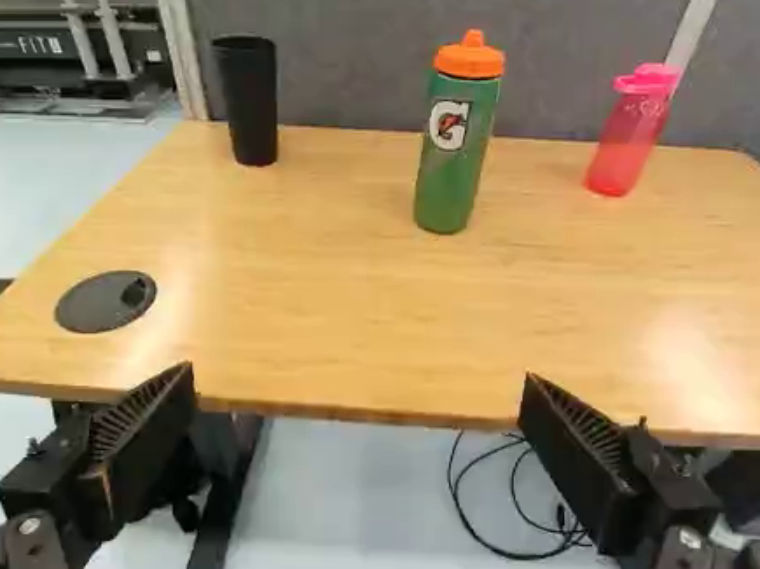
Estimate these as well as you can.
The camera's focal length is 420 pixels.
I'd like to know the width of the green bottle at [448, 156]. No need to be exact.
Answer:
The green bottle at [448, 156] is approximately 7 centimeters in width.
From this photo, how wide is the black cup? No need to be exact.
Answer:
Side to side, the width of the black cup is about 7 centimeters.
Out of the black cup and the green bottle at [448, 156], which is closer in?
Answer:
Between the black cup and the green bottle at [448, 156], the lens is nearest to the green bottle.
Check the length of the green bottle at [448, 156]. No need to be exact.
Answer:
The actual length of the green bottle at [448, 156] is close to 22 centimeters.
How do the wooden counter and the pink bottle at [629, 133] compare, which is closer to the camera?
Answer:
Of the two, the wooden counter and the pink bottle at [629, 133], the one nearest the camera is the wooden counter.
